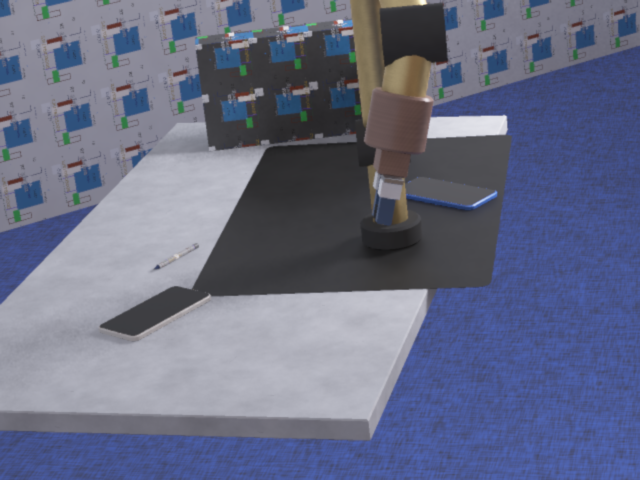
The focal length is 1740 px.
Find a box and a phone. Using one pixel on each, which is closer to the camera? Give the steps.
Box: at (279, 84), depth ≈ 306.1 cm
Phone: at (448, 193), depth ≈ 275.1 cm
Comparison: 275.1 < 306.1
Answer: phone
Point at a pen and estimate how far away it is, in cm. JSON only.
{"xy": [176, 256], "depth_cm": 262.6}
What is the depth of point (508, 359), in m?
4.304
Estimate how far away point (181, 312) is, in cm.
242.6
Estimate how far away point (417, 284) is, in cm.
244.8
